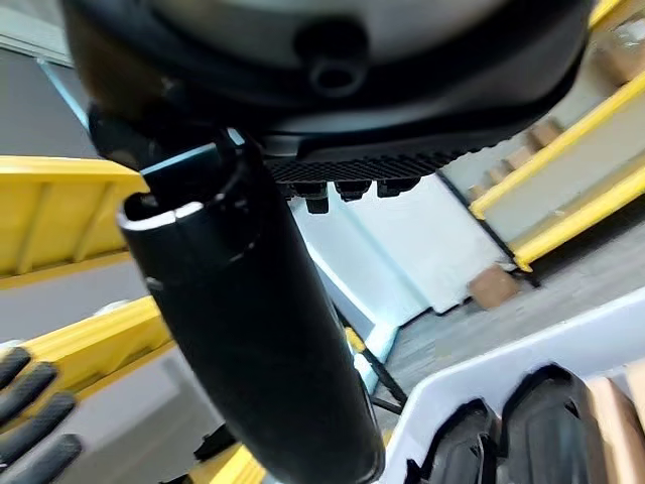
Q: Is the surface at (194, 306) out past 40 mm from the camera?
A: Yes
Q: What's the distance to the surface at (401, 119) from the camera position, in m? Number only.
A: 0.060
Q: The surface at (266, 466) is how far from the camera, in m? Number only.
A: 0.082
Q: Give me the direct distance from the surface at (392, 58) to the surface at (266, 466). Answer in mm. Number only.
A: 99
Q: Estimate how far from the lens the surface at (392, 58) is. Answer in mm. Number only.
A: 53
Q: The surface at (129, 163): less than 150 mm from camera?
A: Yes
